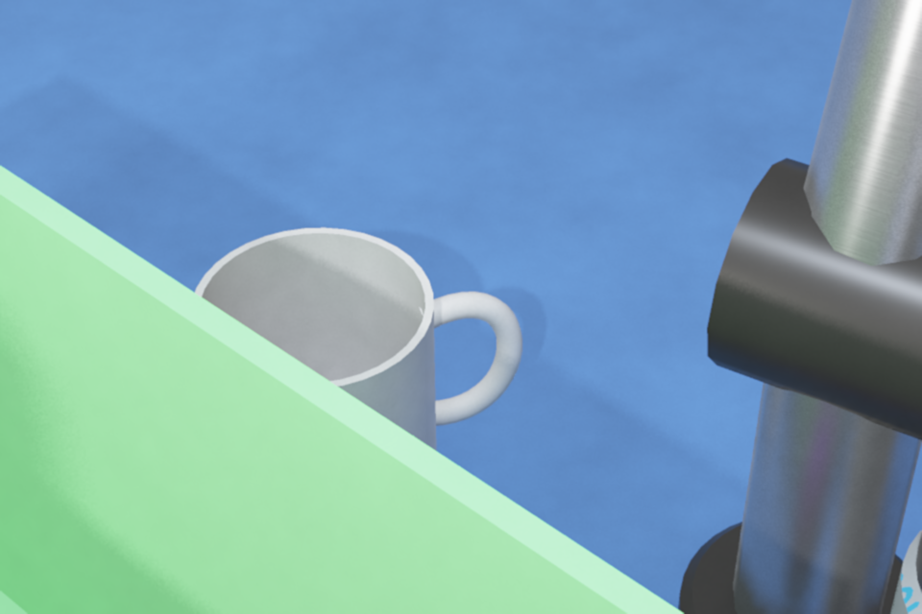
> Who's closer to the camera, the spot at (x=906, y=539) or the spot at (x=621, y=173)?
the spot at (x=906, y=539)
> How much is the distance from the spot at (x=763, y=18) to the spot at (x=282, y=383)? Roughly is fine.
23 inches
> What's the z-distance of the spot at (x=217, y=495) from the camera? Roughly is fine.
19 inches
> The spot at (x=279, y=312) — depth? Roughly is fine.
28 inches
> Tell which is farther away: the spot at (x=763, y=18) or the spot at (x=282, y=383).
the spot at (x=763, y=18)
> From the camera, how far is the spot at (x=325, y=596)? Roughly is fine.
19 inches
